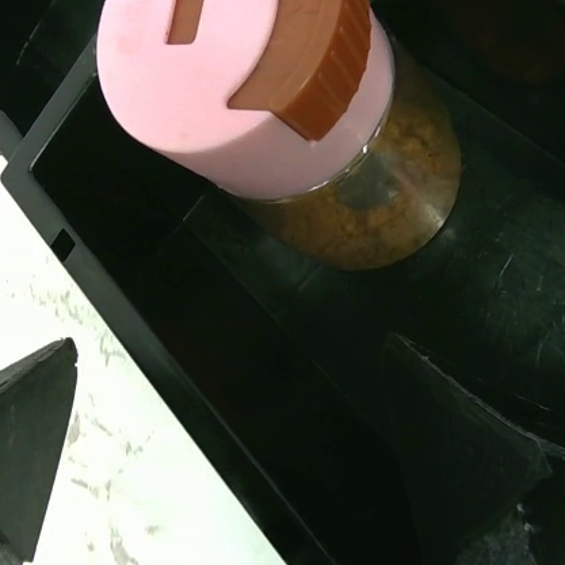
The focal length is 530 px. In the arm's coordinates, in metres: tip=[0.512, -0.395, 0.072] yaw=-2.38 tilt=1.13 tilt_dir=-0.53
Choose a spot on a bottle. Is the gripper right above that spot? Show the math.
Bottle: at (255, 69)
Spot straight below the gripper: (228, 351)
Offset right in the picture ~ 0.044 m
Offset up in the picture ~ 0.039 m
Picture right, in the arm's axes = (cos(yaw), sin(yaw)) = (cos(-2.38), sin(-2.38)) = (-0.724, -0.690)
Picture up, in the arm's axes = (-sin(yaw), cos(yaw)) = (0.690, -0.724)
Move = offset right * picture right + offset up * picture up = 0.044 * (-0.724, -0.690) + 0.039 * (0.690, -0.724) = (-0.005, -0.059) m
Goal = tip + move = (0.512, -0.395) + (-0.005, -0.059) = (0.507, -0.454) m
Length of the move = sqrt((-0.005)**2 + (-0.059)**2) = 0.059 m
Lined up (within 0.02 m)? 0.059 >= 0.02, so no
